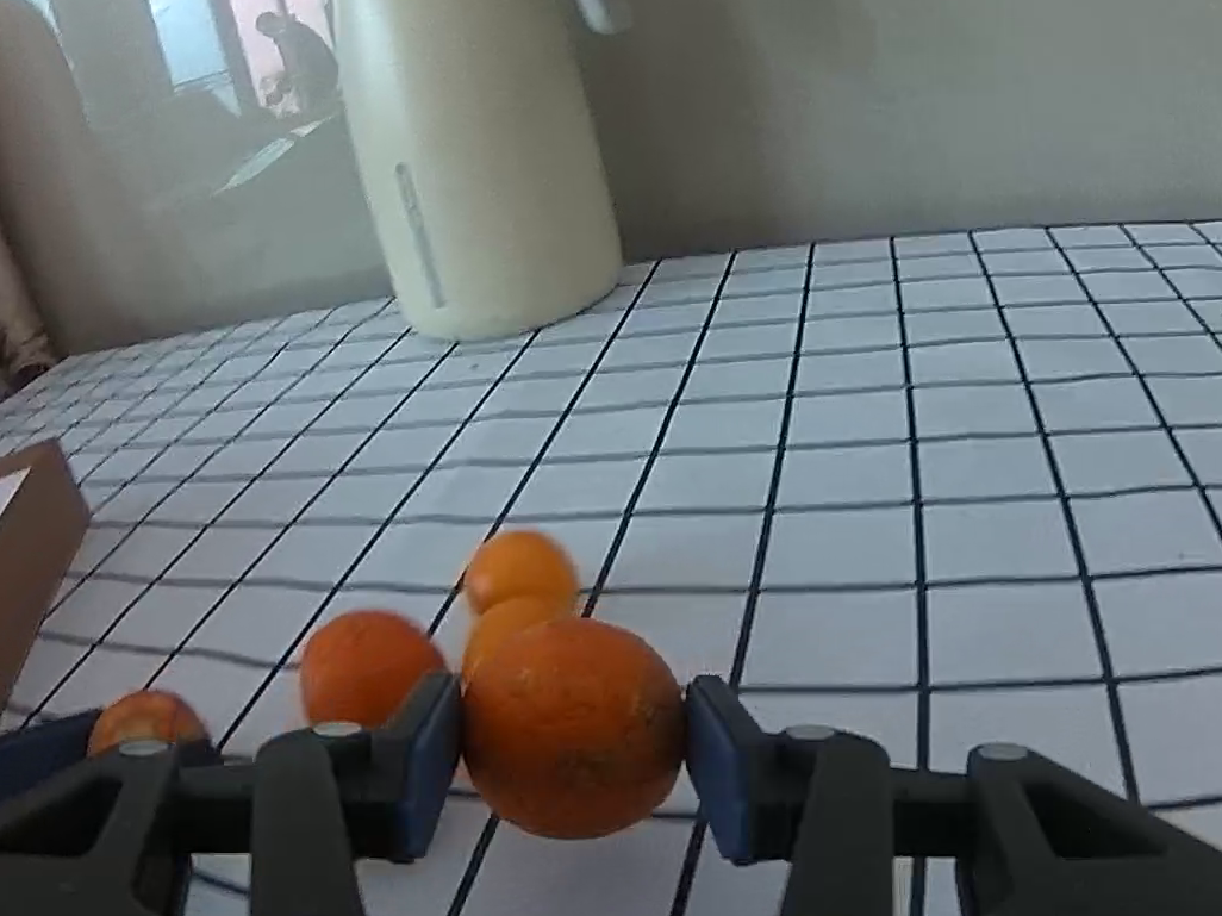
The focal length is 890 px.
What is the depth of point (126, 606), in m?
0.32
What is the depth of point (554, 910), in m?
0.17
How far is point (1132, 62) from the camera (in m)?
0.40
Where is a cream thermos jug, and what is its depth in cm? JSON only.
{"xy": [479, 167], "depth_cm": 42.8}
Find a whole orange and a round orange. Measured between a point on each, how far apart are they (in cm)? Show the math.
Whole orange: pixel (519, 565), depth ≈ 24.0 cm
Round orange: pixel (572, 715), depth ≈ 12.3 cm
Difference in the image plane ≈ 1.8 cm
Depth difference = 24.0 − 12.3 = 11.7 cm
Straight-line distance = √(difference in the image plane² + depth difference²) = √(1.8² + 11.7²) = 11.8 cm
